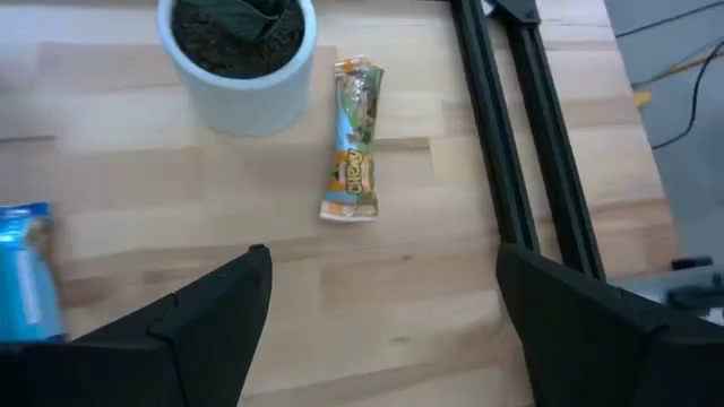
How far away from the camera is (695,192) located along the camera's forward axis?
53.41 inches

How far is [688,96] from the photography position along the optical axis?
4.846 ft

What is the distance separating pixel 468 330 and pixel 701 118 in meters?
1.79

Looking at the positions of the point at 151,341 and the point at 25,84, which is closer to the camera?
the point at 151,341

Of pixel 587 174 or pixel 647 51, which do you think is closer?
pixel 587 174

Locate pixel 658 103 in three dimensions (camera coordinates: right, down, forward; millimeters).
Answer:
(1190, -391, 1445)

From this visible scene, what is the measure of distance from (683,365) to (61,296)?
304mm

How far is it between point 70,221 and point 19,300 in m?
0.06

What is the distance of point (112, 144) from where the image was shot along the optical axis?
26.4cm

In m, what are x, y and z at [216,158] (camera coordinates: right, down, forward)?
(-0.107, -0.032, 0.276)

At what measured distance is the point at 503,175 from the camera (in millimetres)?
302

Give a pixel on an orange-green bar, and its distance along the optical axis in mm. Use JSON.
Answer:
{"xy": [356, 143], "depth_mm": 278}

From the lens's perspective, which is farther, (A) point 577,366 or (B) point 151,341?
(A) point 577,366

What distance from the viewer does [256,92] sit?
22.4 centimetres

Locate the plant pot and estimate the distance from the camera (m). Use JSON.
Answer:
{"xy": [235, 45], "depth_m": 0.225}

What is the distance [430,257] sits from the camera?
11.37 inches

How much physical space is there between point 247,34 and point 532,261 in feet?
0.65

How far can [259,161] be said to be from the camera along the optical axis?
282 mm

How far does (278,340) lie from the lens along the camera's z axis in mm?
254
